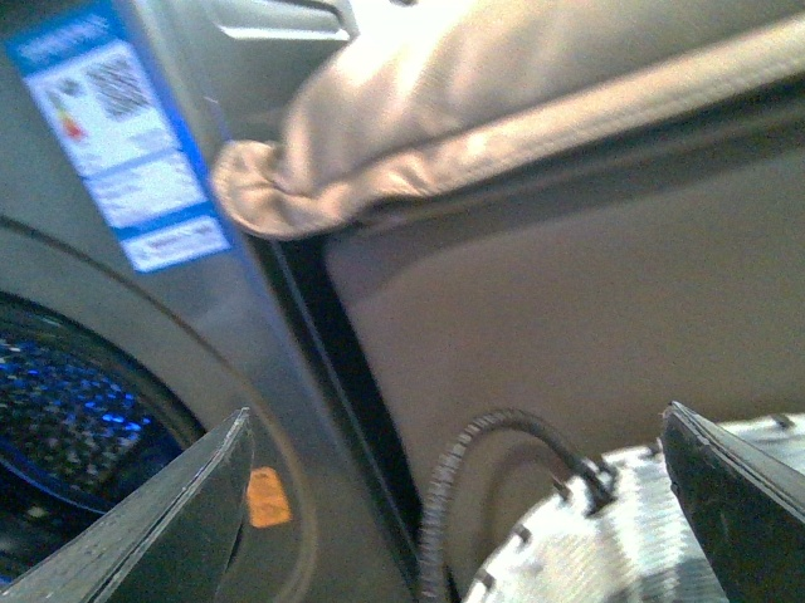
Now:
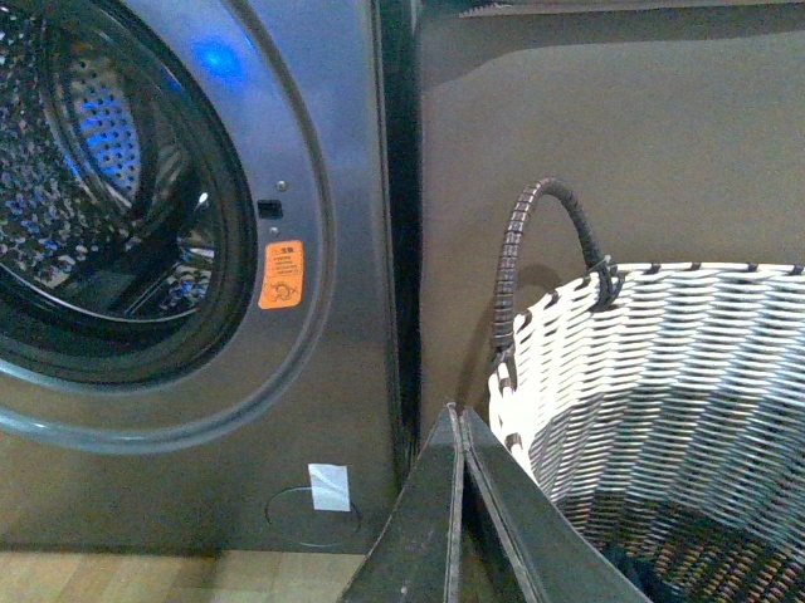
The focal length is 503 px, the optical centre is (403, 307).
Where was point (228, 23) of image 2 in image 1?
[139, 305]
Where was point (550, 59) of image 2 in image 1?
[469, 257]
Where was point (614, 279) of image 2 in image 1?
[605, 478]
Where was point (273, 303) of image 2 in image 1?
[266, 521]
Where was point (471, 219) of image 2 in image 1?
[440, 413]
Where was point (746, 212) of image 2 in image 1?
[762, 357]
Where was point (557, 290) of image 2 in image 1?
[526, 525]
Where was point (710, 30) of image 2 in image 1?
[642, 191]
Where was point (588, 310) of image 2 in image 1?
[583, 519]
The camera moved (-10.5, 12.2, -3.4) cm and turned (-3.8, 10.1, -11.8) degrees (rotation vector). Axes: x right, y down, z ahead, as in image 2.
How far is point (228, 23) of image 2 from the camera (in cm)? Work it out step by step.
Same point in image 1: (139, 305)
Lens distortion: small
Corrected for the turn = (139, 305) rotated by (3.8, -10.1, 11.8) degrees = (22, 199)
Disparity in x = 22 − 228 = -206 px
Pixels from centre = 22 − 403 = -381 px
Depth = (focal length × move right − pixels from centre × move ahead) ÷ disparity = (503 × (-10.5) − (-381) × (-3.4)) ÷ (-206) = (-5281.5 − 1295.4) ÷ (-206) = -6576.9 ÷ (-206) = 31.9 cm
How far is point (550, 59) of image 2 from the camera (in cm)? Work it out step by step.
Same point in image 1: (469, 257)
Lens distortion: small
Corrected for the turn = (469, 257) rotated by (3.8, -10.1, 11.8) degrees = (393, 229)
Disparity in y = 229 − 59 = 170 px
Pixels from centre = 229 − 307 = -78 px
Depth = (focal length × move down − pixels from centre × move ahead) ÷ disparity = (503 × 12.2 − (-78) × (-3.4)) ÷ 170 = (6136.6 − 265.2) ÷ 170 = 5871.4 ÷ 170 = 34.5 cm
